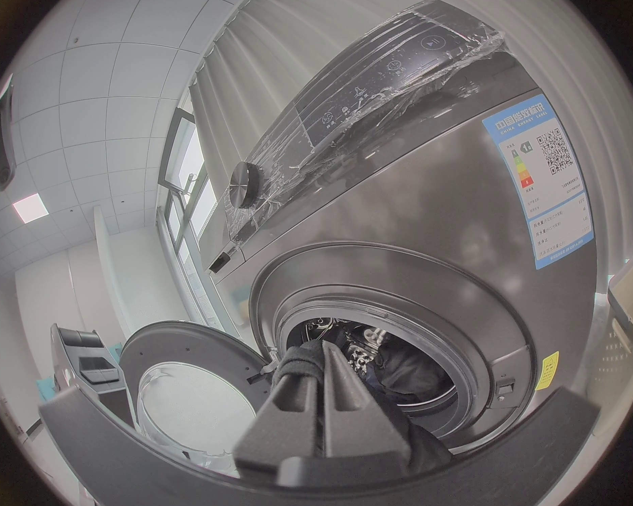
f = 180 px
Along the optical axis, the point at <208, 256> is offset behind the point at <220, 229> by 0.061 m.
Along the optical axis, the point at <193, 164> is offset behind the point at <330, 182> by 1.626 m.
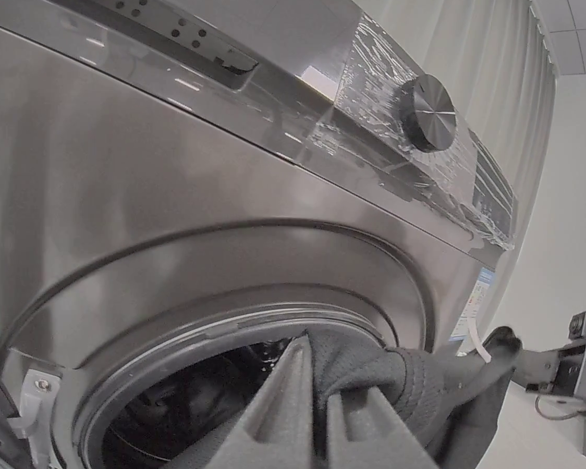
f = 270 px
Along the optical axis, the point at <292, 293> is offset behind the point at <108, 48> by 0.100 m.
Along the optical axis, the point at <419, 225> is offset behind the point at <132, 182> by 0.096 m.
